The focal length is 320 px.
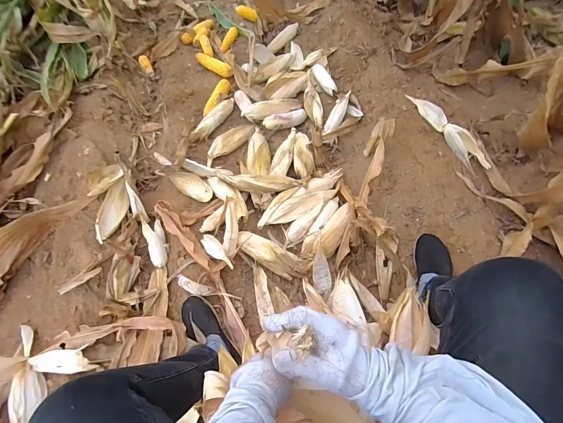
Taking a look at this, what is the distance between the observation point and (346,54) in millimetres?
1361

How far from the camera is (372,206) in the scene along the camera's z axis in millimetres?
1054

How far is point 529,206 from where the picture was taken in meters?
0.948

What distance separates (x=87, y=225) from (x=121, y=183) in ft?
0.592

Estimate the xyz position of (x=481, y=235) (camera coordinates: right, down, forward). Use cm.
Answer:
(55.0, 6.6, 87.2)

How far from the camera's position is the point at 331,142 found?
3.848 ft

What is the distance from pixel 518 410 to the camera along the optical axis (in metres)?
0.361

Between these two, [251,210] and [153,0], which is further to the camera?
[153,0]

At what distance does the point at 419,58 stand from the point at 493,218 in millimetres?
753

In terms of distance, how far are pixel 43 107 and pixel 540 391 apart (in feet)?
5.759

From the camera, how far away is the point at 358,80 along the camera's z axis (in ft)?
4.224

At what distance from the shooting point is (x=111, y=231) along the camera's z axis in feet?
3.552

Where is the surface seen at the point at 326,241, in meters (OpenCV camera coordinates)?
(0.130, 0.088, 0.917)

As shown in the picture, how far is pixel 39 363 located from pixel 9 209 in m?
0.627

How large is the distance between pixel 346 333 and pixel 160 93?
140.4 centimetres

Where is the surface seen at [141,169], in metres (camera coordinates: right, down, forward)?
(-0.558, -0.167, 1.266)

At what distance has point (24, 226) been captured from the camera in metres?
1.000

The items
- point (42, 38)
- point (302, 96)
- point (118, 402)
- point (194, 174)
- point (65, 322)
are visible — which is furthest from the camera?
point (42, 38)

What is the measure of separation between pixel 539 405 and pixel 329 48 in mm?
1424

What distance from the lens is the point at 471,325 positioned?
425 mm

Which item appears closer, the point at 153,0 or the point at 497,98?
the point at 497,98

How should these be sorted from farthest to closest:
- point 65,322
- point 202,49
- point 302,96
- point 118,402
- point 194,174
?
point 202,49, point 302,96, point 194,174, point 65,322, point 118,402

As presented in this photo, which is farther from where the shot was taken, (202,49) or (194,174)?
(202,49)
